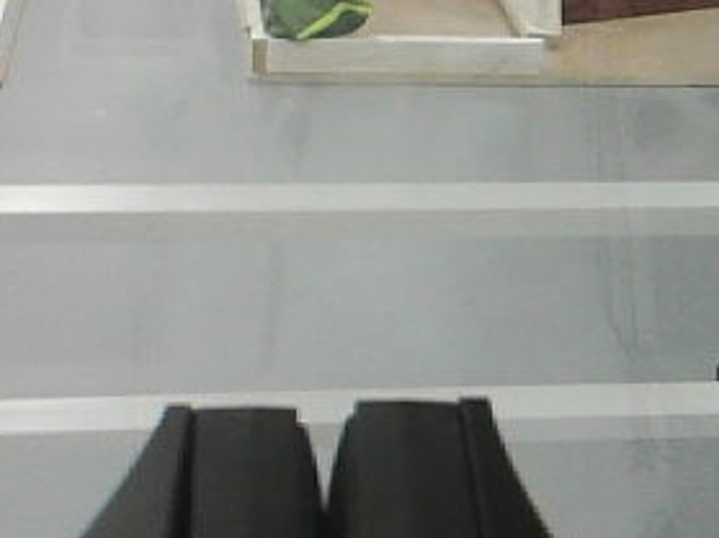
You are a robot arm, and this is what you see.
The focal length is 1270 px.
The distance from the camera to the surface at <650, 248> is 0.382 m.
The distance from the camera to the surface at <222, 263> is 0.348 m.
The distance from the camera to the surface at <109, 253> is 0.339 m.
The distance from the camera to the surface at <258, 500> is 0.100 m.
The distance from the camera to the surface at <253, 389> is 0.360 m.
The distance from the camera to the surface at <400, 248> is 0.353 m.
